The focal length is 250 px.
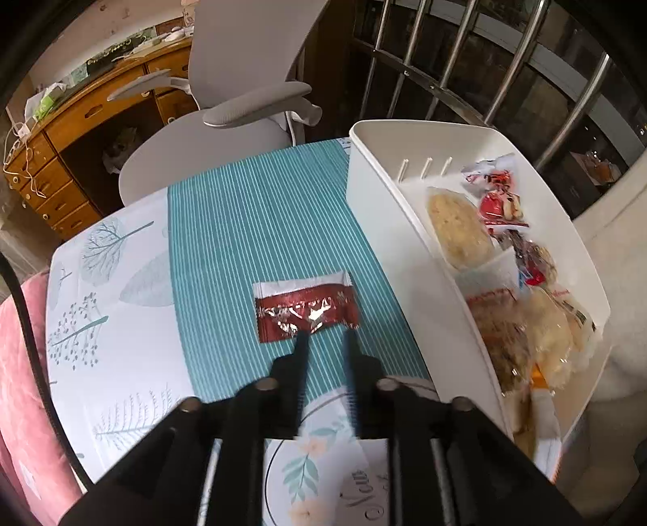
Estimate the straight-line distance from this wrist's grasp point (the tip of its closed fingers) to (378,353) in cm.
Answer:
8.8

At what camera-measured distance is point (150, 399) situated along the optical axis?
0.161m

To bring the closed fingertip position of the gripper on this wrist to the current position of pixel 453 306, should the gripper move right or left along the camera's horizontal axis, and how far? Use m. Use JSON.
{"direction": "right", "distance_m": 0.078}

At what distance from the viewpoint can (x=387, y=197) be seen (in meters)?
0.170

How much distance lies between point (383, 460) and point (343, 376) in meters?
0.083

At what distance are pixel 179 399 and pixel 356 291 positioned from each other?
0.182m

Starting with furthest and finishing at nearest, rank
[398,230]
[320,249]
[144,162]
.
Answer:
[144,162] → [320,249] → [398,230]

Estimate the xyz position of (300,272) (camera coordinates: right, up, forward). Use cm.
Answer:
(-1.9, 0.1, 22.3)

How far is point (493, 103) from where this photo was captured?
254 millimetres

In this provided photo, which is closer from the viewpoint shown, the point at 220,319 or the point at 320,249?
the point at 220,319

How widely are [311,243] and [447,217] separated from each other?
0.140 m

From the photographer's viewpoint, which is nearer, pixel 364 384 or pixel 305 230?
pixel 364 384

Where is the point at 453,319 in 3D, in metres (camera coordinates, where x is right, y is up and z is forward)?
(0.080, -0.028, 0.136)

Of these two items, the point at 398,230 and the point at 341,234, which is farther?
the point at 341,234

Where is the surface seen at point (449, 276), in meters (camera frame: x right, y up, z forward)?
(0.073, -0.002, 0.131)

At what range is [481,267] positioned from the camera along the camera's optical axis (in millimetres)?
195

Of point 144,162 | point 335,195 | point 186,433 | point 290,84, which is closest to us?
point 186,433

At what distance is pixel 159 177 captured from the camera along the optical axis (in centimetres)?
51.4

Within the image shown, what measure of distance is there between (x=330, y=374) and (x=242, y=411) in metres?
0.135

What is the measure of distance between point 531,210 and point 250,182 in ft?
1.169

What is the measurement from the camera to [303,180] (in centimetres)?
27.1

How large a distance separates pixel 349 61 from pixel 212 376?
30.90 inches

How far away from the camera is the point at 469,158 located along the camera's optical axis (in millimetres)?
276

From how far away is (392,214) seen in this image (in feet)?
0.567

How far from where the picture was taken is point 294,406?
7.3 cm

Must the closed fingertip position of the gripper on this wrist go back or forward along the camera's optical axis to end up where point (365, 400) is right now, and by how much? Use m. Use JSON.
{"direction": "back", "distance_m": 0.054}

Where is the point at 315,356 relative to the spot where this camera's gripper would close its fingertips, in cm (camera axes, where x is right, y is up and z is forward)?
(-0.5, -3.1, 6.3)
